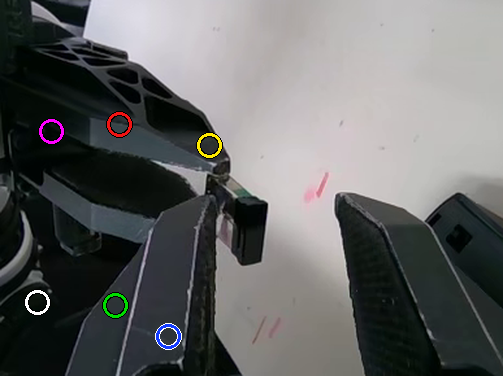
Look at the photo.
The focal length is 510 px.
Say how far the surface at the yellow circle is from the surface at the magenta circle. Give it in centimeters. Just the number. 6
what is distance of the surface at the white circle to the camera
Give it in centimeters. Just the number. 33
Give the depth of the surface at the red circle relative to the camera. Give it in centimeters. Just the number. 11
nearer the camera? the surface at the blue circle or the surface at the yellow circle surface at the blue circle
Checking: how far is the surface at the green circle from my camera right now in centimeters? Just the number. 7
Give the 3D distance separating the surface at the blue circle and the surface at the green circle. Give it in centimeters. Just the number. 1
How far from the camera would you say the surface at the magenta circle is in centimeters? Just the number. 14
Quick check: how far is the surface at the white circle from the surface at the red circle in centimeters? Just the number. 26
